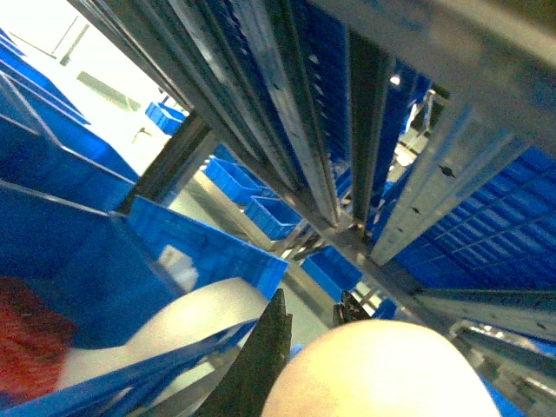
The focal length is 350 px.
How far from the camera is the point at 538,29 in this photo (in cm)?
7.3

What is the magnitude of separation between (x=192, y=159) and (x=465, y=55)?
32.14 inches

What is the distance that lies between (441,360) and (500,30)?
7.4 cm

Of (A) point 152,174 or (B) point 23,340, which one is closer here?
(B) point 23,340

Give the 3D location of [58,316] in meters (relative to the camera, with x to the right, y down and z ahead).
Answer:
(-0.398, 0.176, 0.615)

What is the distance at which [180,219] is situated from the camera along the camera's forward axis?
29.39 inches

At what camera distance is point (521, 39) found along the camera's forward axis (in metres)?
0.075

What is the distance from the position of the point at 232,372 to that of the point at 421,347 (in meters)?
0.044

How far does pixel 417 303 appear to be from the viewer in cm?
73.9

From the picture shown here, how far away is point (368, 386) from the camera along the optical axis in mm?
72

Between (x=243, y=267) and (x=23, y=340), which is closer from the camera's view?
(x=23, y=340)

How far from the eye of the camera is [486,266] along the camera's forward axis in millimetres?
367

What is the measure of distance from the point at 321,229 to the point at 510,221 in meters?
0.610

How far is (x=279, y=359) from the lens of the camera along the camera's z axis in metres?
0.089

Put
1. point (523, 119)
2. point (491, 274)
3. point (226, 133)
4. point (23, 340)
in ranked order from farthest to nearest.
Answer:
point (226, 133) > point (23, 340) > point (491, 274) > point (523, 119)

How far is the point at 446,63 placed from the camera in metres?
0.092

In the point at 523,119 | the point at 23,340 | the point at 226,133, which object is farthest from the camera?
the point at 226,133

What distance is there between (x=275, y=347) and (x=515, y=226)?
0.244 metres

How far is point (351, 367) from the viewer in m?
0.076

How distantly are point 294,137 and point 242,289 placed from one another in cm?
42.5

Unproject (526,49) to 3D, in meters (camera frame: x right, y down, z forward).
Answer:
(0.051, -0.036, 0.075)

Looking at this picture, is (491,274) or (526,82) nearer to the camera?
(526,82)

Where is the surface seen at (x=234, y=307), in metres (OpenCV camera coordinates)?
(-0.093, 0.169, 0.651)
